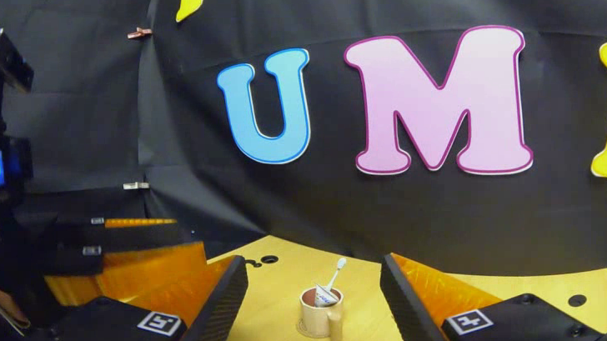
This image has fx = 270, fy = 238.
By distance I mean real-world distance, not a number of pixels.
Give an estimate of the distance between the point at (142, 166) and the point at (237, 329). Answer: around 858 mm
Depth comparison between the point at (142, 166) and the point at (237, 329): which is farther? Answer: the point at (142, 166)
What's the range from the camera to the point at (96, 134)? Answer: around 803 mm
